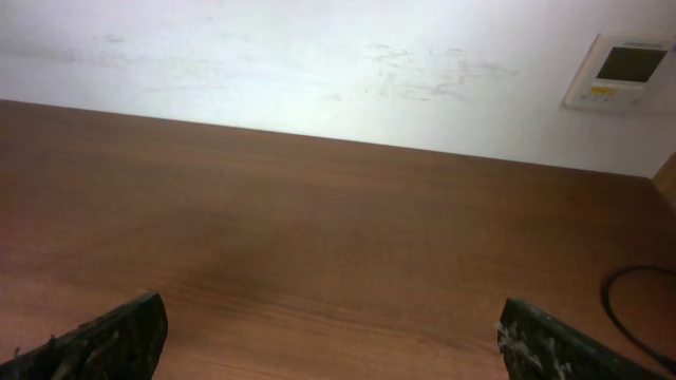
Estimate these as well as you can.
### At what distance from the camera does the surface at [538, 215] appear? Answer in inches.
roughly 23.8in

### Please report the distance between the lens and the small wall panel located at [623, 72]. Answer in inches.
roughly 22.3in

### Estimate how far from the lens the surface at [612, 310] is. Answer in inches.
roughly 18.5in

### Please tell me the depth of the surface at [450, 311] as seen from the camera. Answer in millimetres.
roughly 461mm

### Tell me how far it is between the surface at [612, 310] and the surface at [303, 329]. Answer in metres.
roughly 0.426m

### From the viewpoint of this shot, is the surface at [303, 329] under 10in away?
no

